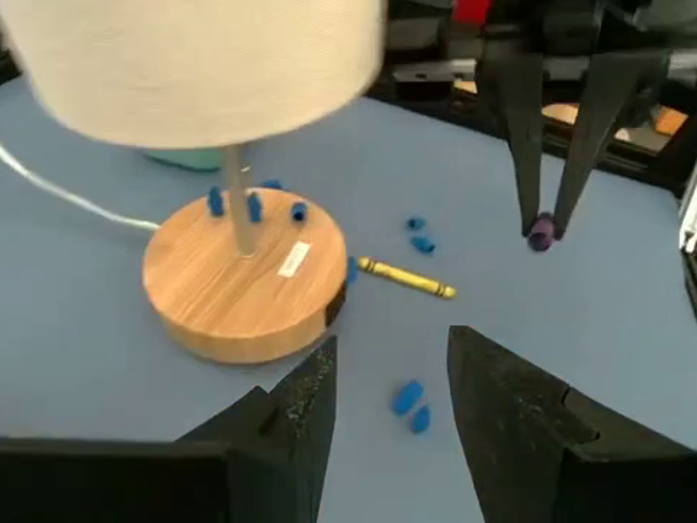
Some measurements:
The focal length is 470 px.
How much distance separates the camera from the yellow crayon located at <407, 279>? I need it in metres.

Around 0.389 m.

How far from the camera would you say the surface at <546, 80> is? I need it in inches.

Around 9.2 in.

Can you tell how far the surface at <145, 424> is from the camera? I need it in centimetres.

Around 27.1 cm.

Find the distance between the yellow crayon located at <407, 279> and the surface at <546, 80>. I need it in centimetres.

Around 19.4 cm.

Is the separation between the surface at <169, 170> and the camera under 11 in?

No.

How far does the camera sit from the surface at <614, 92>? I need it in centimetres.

Around 20.1 cm.

